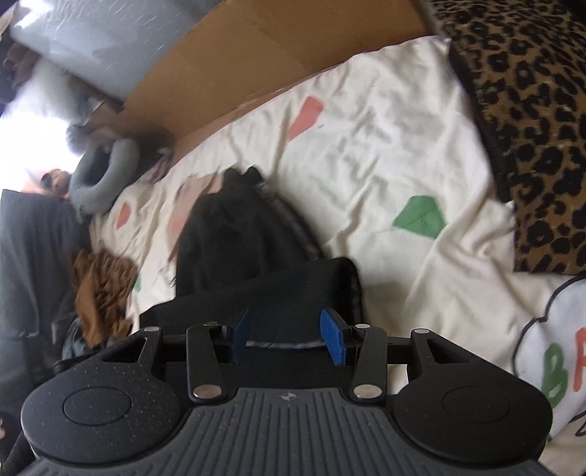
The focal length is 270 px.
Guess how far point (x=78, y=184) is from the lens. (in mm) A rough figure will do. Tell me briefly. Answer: Looks like 651 mm.
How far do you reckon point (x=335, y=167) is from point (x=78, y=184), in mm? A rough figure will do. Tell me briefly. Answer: Around 804 mm, point to point.
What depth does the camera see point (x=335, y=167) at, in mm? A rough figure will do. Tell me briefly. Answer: Roughly 303 mm from the viewpoint.
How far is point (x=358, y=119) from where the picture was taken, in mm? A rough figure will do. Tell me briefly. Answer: The depth is 301 mm.
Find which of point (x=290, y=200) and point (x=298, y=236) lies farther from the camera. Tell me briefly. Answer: It would be point (x=290, y=200).
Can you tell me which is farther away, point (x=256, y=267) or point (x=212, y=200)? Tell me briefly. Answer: Point (x=212, y=200).
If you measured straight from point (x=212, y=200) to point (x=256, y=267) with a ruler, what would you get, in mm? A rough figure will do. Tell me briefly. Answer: I'd say 135 mm.
